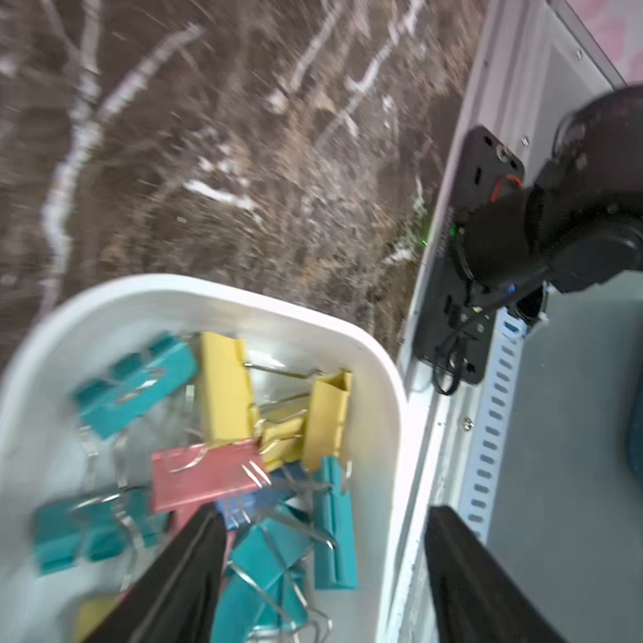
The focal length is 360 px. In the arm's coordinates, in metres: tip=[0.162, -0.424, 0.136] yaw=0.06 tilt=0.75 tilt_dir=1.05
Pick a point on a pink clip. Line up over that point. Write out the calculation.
Pink clip: pixel (227, 472)
Spot straight below the gripper: (240, 456)
Offset right in the image ~ -0.006 m
Offset up in the image ~ -0.006 m
Image right, in the arm's axes = (cos(yaw), sin(yaw)) = (cos(0.06), sin(0.06)) = (0.998, 0.060)
Image up, in the arm's axes = (-sin(yaw), cos(yaw)) = (-0.060, 0.998)
Move = offset right * image right + offset up * image up = -0.006 * (0.998, 0.060) + (-0.006) * (-0.060, 0.998) = (-0.006, -0.006) m
Target = tip + move = (0.162, -0.424) + (-0.006, -0.006) = (0.156, -0.430) m
Length of the move = sqrt((-0.006)**2 + (-0.006)**2) = 0.008 m
Lined up to begin with (within 0.02 m)? 0.008 < 0.02, so yes
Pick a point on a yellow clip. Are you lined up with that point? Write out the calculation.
Yellow clip: pixel (331, 389)
Spot straight below the gripper: (240, 456)
Offset right in the image ~ 0.047 m
Offset up in the image ~ 0.028 m
Image right, in the arm's axes = (cos(yaw), sin(yaw)) = (cos(0.06), sin(0.06)) = (0.998, 0.060)
Image up, in the arm's axes = (-sin(yaw), cos(yaw)) = (-0.060, 0.998)
Move = offset right * image right + offset up * image up = 0.047 * (0.998, 0.060) + 0.028 * (-0.060, 0.998) = (0.045, 0.031) m
Target = tip + move = (0.162, -0.424) + (0.045, 0.031) = (0.207, -0.393) m
Length of the move = sqrt(0.045**2 + 0.031**2) = 0.055 m
Lined up (within 0.02 m)? 0.055 >= 0.02, so no
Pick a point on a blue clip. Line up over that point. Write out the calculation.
Blue clip: pixel (64, 523)
Spot straight below the gripper: (240, 456)
Offset right in the image ~ -0.071 m
Offset up in the image ~ -0.022 m
Image right, in the arm's axes = (cos(yaw), sin(yaw)) = (cos(0.06), sin(0.06)) = (0.998, 0.060)
Image up, in the arm's axes = (-sin(yaw), cos(yaw)) = (-0.060, 0.998)
Move = offset right * image right + offset up * image up = -0.071 * (0.998, 0.060) + (-0.022) * (-0.060, 0.998) = (-0.070, -0.026) m
Target = tip + move = (0.162, -0.424) + (-0.070, -0.026) = (0.092, -0.450) m
Length of the move = sqrt((-0.070)**2 + (-0.026)**2) = 0.075 m
Lined up to begin with (within 0.02 m)? 0.075 >= 0.02, so no
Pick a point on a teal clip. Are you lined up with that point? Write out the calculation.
Teal clip: pixel (149, 373)
Spot straight below the gripper: (240, 456)
Offset right in the image ~ -0.042 m
Offset up in the image ~ 0.038 m
Image right, in the arm's axes = (cos(yaw), sin(yaw)) = (cos(0.06), sin(0.06)) = (0.998, 0.060)
Image up, in the arm's axes = (-sin(yaw), cos(yaw)) = (-0.060, 0.998)
Move = offset right * image right + offset up * image up = -0.042 * (0.998, 0.060) + 0.038 * (-0.060, 0.998) = (-0.044, 0.035) m
Target = tip + move = (0.162, -0.424) + (-0.044, 0.035) = (0.118, -0.389) m
Length of the move = sqrt((-0.044)**2 + 0.035**2) = 0.056 m
Lined up (within 0.02 m)? 0.056 >= 0.02, so no
